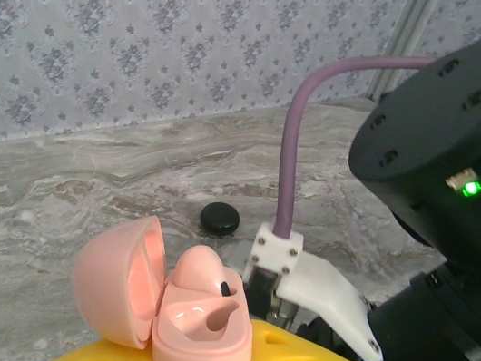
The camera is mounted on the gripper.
Select the object that is smaller in real life: the black round disc or the pale pink earbud.
pale pink earbud

To end up at the pale pink earbud, does the black round disc have to move farther from the camera or closer to it?
closer

